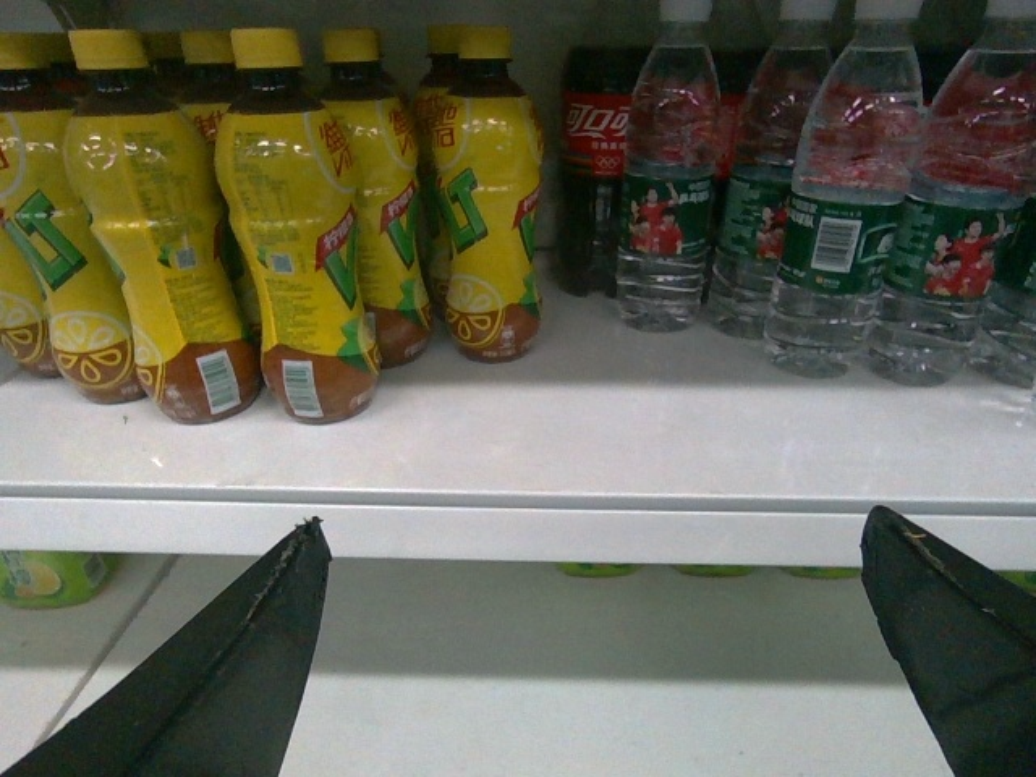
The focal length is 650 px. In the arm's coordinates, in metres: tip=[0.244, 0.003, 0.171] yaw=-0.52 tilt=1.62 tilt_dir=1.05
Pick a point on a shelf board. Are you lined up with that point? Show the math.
Shelf board: pixel (620, 444)
Spot straight below the gripper: below the picture
Offset right in the picture: about 0.042 m
Offset up in the picture: about 0.240 m
Picture right, in the arm's axes = (cos(yaw), sin(yaw)) = (cos(-0.52), sin(-0.52)) = (0.868, -0.497)
Picture up, in the arm's axes = (-sin(yaw), cos(yaw)) = (0.497, 0.868)
Move = offset right * picture right + offset up * picture up = 0.042 * (0.868, -0.497) + 0.240 * (0.497, 0.868) = (0.156, 0.187) m
Target = tip + move = (0.244, 0.003) + (0.156, 0.187) = (0.400, 0.190) m
Length of the move = sqrt(0.156^2 + 0.187^2) = 0.244 m
Lined up (within 0.02 m)? 0.244 >= 0.02, so no
